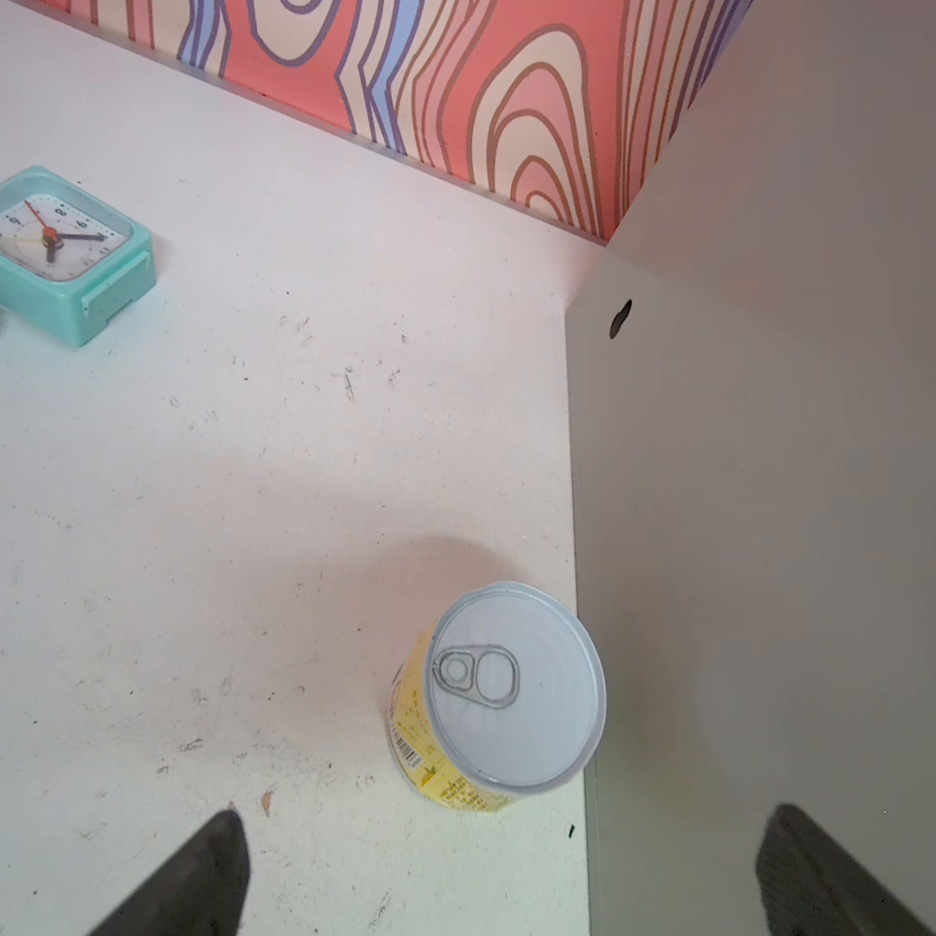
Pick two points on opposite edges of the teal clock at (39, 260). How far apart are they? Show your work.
True size: about 6.7 cm
Edge pixels: (11, 310), (81, 189)
Size in pixels = sqrt((81 - 11)^2 + (310 - 189)^2) = 140 px
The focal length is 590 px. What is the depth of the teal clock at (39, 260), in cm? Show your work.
Depth = focal length * true size / size in pixels = 590 * 6.7 / 140 = 28.2 cm
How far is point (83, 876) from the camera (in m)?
0.20
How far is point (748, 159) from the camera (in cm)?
25.4
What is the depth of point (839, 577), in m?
0.17
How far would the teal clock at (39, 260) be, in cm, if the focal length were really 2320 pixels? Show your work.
Depth = focal length * true size / size in pixels = 2320 * 6.7 / 140 = 111.0 cm
